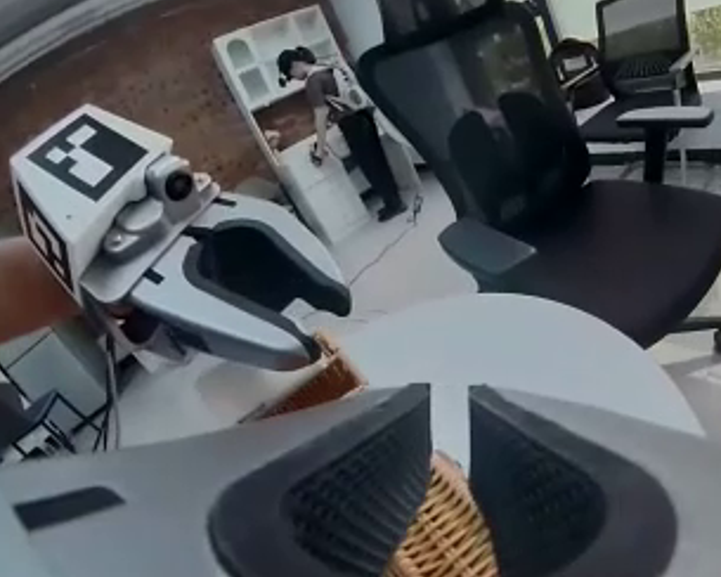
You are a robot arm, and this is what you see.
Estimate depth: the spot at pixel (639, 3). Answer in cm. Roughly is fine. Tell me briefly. The spot at pixel (639, 3) lies at roughly 95 centimeters from the camera.
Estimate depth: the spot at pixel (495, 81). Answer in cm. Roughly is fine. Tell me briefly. The spot at pixel (495, 81) lies at roughly 74 centimeters from the camera.
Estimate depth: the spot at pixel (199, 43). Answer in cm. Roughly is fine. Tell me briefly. The spot at pixel (199, 43) lies at roughly 264 centimeters from the camera.
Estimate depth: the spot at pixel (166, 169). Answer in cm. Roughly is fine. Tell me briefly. The spot at pixel (166, 169) lies at roughly 20 centimeters from the camera.
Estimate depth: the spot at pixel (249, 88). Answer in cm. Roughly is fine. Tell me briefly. The spot at pixel (249, 88) lies at roughly 267 centimeters from the camera.
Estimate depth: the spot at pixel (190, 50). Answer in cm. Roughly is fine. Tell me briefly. The spot at pixel (190, 50) lies at roughly 263 centimeters from the camera.
